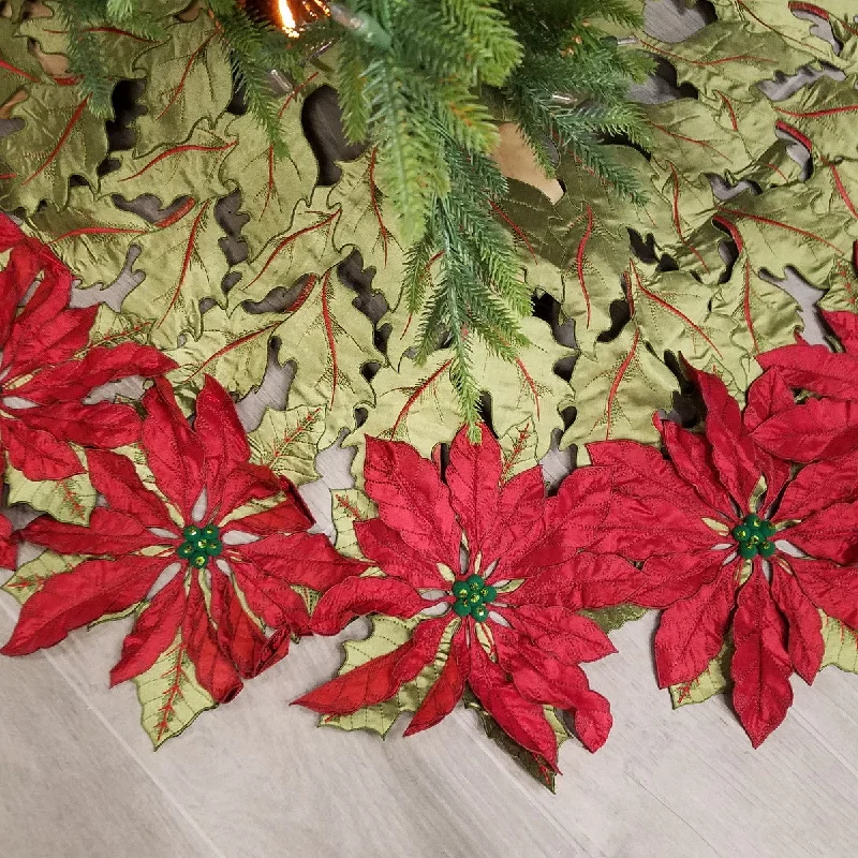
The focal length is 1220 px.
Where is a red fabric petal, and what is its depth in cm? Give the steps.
Position in the image: (758, 660)
Endpoints: (756, 563), (758, 745)
Size in pixels = sqrt((758 - 756)^2 + (745 - 563)^2) = 182 px
Physical size ≈ 11.1 cm
Depth = focal length * physical size / size in pixels = 1220 * 11.1 / 182 = 74.4 cm
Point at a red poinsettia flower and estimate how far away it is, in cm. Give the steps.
Position in the image: (481, 592)
Endpoints: (374, 441), (593, 750)
Size in pixels = sqrt((593 - 374)^2 + (750 - 441)^2) = 379 px
Physical size ≈ 23.1 cm
Depth = focal length * physical size / size in pixels = 1220 * 23.1 / 379 = 74.4 cm
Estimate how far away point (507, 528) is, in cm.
74.8
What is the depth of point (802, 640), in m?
0.746
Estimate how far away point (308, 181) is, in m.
0.769
